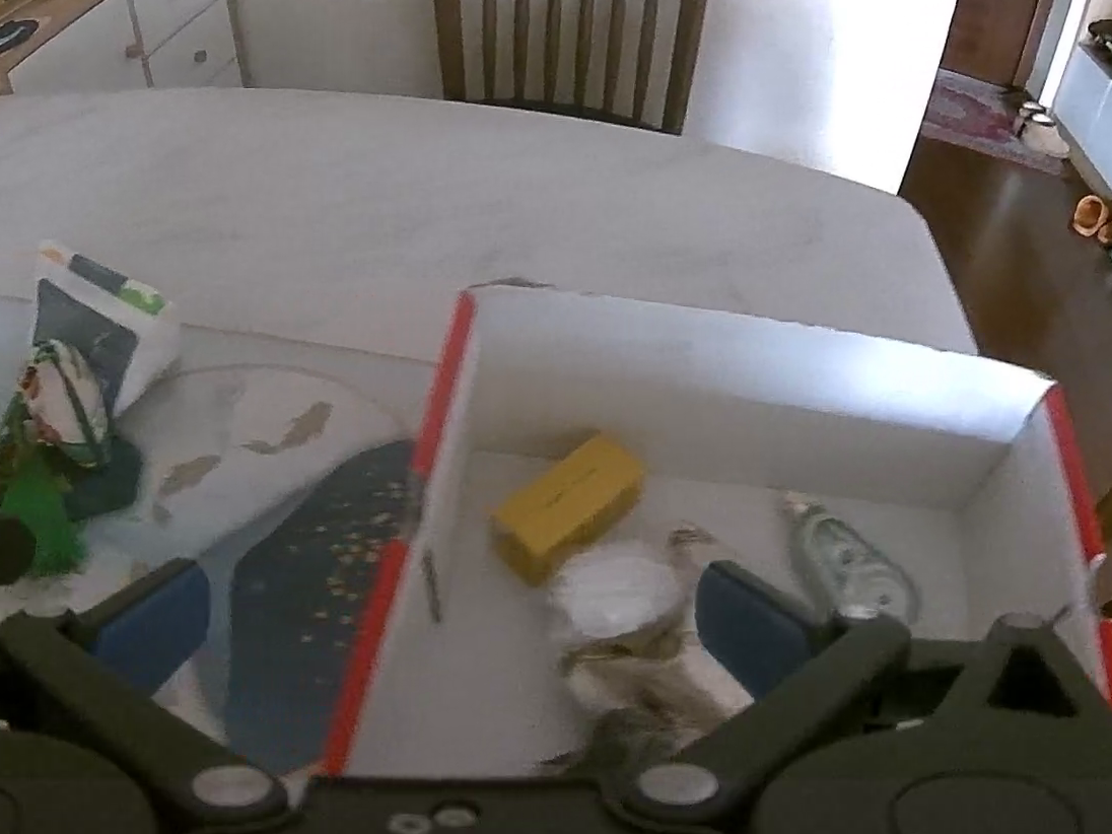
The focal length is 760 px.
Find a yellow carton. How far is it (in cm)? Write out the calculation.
Location: (571, 507)
Opposite edges: (503, 559), (632, 453)
Size in pixels = sqrt((632 - 503)^2 + (559 - 453)^2) = 167 px
Actual size ≈ 7.8 cm
Distance from the camera = focal length * actual size / size in pixels = 760 * 7.8 / 167 = 35.5 cm
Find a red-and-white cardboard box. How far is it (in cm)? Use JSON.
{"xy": [728, 350], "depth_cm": 31.1}
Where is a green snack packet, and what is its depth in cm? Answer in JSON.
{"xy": [54, 431], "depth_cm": 35.5}
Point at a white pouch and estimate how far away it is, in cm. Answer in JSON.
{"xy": [99, 320], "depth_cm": 39.5}
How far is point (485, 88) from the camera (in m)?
1.273
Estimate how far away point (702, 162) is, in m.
0.566
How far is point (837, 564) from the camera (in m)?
0.322
